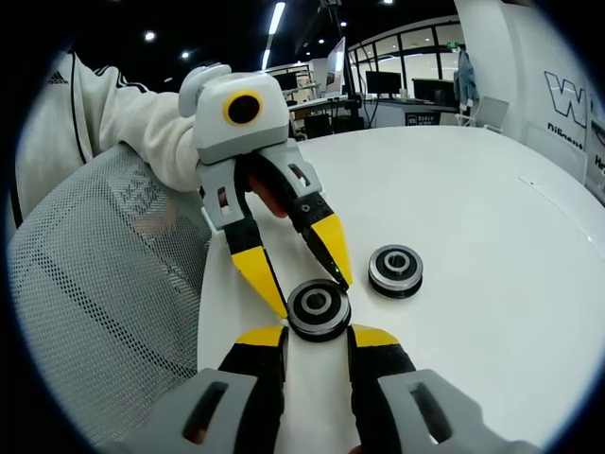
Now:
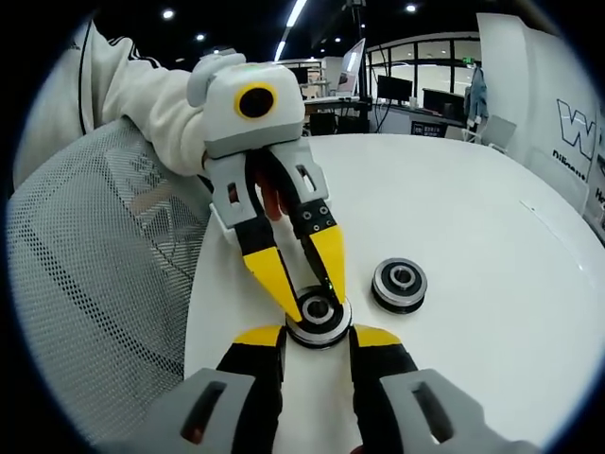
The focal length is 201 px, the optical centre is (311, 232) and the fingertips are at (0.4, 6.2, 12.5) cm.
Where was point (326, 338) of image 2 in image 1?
[327, 328]
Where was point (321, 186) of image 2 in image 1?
[314, 181]
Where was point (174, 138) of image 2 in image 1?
[169, 156]
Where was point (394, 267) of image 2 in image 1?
[388, 253]
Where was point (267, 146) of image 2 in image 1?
[256, 149]
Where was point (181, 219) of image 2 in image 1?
[187, 234]
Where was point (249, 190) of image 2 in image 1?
[237, 193]
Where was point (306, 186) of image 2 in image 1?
[300, 182]
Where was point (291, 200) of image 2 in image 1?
[287, 196]
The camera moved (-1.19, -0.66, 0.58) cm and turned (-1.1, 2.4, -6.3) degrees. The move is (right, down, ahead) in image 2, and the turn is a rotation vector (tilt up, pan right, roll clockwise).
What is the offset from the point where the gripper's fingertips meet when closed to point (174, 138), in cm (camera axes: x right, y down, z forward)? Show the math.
Match in image 1: (169, 156)
Lens distortion: too large to triangulate
Depth by eye: about 16.6 cm
Right of the camera: about -15.3 cm
Down from the camera: about -10.4 cm
Offset = (right, down, depth) - fingertips = (-15.3, -10.4, 16.6) - (0.4, 6.2, 12.5) = (-15.7, -16.6, 4.1) cm
Between the fingers? no
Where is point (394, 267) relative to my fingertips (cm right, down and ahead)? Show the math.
Match in image 1: (388, 253)
Lens distortion: too large to triangulate
Depth by eye: about 13.6 cm
Right of the camera: about 6.0 cm
Down from the camera: about 2.5 cm
Offset = (right, down, depth) - fingertips = (6.0, 2.5, 13.6) - (0.4, 6.2, 12.5) = (5.6, -3.7, 1.1) cm
Between the fingers? no
